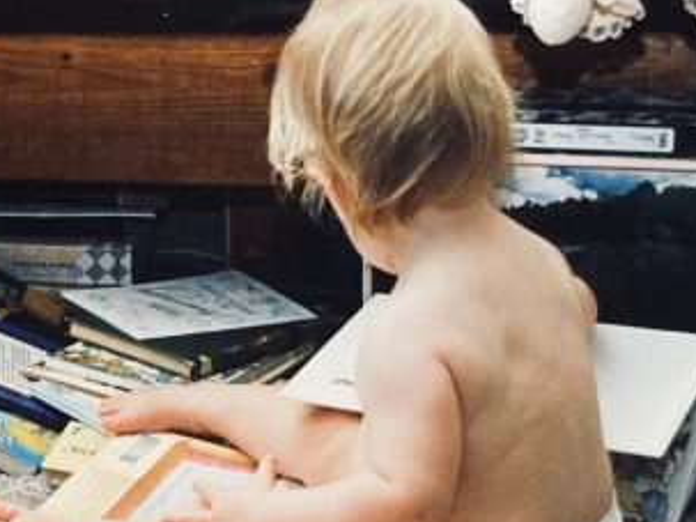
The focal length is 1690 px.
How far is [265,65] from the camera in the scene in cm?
163

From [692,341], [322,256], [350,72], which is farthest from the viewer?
[322,256]

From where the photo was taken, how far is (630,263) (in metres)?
1.54

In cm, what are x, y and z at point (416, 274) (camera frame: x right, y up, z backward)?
(5, -1, -116)

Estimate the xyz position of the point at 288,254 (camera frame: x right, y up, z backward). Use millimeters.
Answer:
(-63, 7, -1799)

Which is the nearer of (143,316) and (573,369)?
(573,369)

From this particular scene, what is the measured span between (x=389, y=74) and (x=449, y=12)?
6 cm

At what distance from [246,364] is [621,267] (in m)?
0.35

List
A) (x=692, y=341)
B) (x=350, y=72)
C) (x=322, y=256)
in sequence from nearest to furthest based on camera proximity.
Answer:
(x=350, y=72) < (x=692, y=341) < (x=322, y=256)

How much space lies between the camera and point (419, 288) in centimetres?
115

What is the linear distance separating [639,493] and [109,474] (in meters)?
0.43

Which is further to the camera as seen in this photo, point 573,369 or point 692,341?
point 692,341

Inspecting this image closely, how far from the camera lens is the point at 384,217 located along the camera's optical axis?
3.83 ft

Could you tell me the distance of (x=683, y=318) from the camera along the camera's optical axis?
156 cm

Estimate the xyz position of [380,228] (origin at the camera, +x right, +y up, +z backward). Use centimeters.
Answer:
(2, 2, -118)

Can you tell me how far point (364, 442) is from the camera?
1169 mm

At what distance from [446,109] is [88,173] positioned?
68 centimetres

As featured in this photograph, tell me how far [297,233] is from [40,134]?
0.95ft

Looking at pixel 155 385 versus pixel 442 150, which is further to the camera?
pixel 155 385

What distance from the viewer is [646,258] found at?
5.04 ft

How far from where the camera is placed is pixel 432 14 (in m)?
1.13

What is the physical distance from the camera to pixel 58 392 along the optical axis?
1531mm

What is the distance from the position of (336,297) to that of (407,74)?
670mm
